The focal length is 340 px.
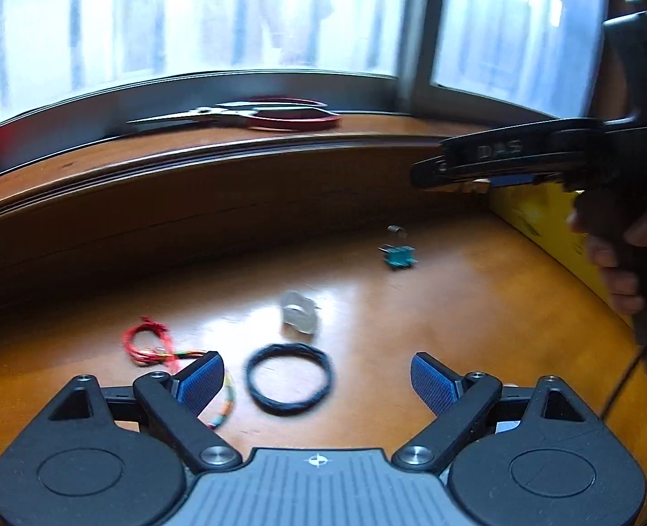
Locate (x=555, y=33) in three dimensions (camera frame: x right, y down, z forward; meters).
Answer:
(0.641, -0.642, 0.600)

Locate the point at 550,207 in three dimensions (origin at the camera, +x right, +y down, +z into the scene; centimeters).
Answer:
(27.7, -7.0, 34.2)

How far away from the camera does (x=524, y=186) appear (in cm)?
37.1

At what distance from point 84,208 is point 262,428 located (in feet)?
0.68

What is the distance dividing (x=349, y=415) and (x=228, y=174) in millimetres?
200

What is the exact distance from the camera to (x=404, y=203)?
372 millimetres

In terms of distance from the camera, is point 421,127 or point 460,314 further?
point 421,127

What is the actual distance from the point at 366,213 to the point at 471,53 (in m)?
0.53

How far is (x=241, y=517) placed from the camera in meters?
0.04

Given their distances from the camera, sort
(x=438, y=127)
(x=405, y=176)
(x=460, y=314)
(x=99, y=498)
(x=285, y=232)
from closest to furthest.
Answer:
(x=99, y=498), (x=460, y=314), (x=285, y=232), (x=405, y=176), (x=438, y=127)

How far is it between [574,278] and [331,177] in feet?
1.02

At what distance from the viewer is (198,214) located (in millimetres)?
266

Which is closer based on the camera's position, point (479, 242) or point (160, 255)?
point (160, 255)

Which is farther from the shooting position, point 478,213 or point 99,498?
point 478,213

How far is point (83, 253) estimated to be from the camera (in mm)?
228

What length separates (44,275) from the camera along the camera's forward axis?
21.6 centimetres

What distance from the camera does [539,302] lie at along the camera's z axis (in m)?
0.28

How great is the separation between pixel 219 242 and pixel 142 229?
70 mm

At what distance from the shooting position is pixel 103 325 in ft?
0.71

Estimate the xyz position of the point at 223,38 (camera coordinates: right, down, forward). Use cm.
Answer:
(-13.8, -31.5, 38.2)

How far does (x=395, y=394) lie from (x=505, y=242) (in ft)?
0.88

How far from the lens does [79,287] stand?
0.789 ft

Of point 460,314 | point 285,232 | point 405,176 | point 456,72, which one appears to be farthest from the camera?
point 456,72
